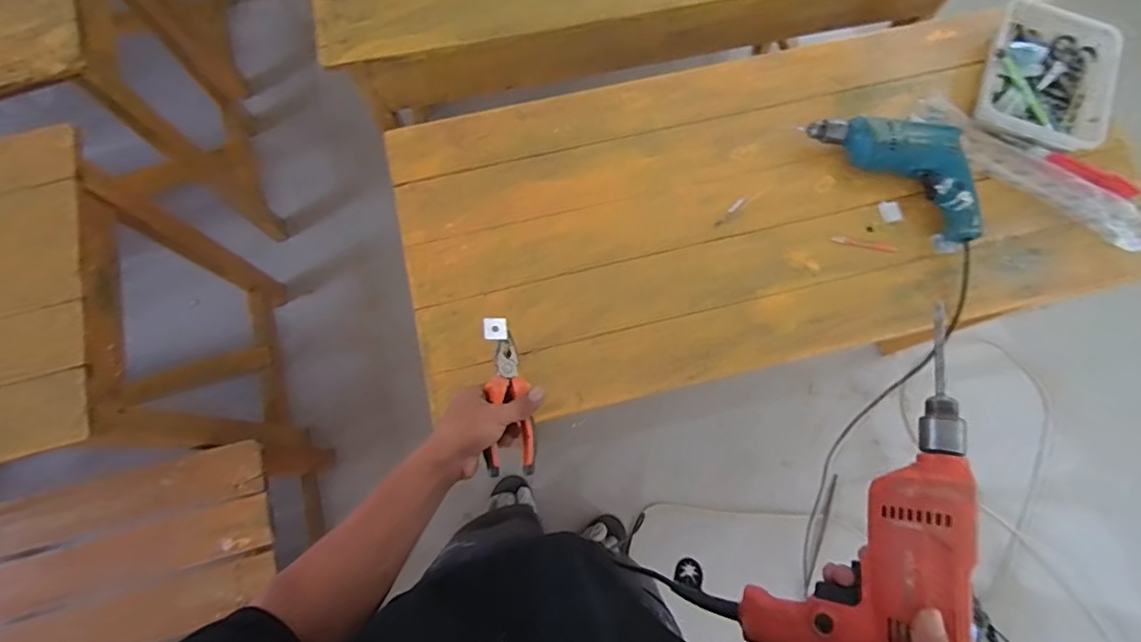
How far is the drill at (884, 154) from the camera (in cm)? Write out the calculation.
Edges: (827, 119), (978, 237)
Actual size ≈ 27.2 cm
Size in the image = sqrt((978 - 827)^2 + (237 - 119)^2) = 192 px
Focal length ≈ 550 px
Distance from the camera = focal length * actual size / size in the image = 550 * 27.2 / 192 = 77.9 cm
